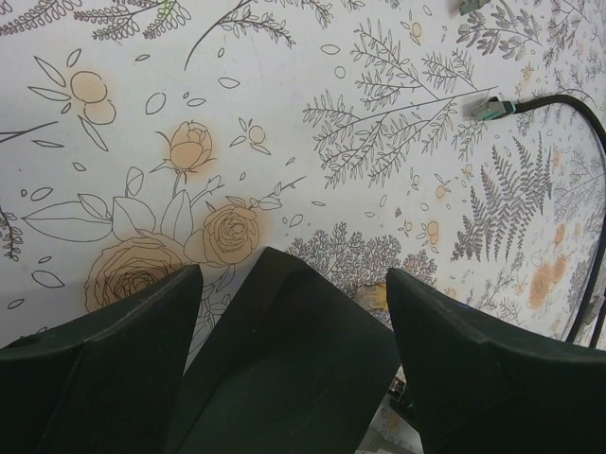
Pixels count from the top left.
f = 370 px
Between the point at column 493, row 95 and the point at column 154, row 89, what's closest to the camera? Reply in plain English.
the point at column 154, row 89
The point at column 286, row 400: less than 8cm from camera?
no
From this vantage point, how far off is the point at column 286, row 315, in cm? Reply in plain English.
Somewhere near 16.0cm.
In this picture, how far from the camera is the point at column 191, row 90, in cm? Reply in plain English.
Roughly 14.0cm from the viewpoint.
Out of the point at column 436, row 352 and the point at column 75, row 285, which is closer in? Reply in plain English.
The point at column 436, row 352 is nearer the lens.
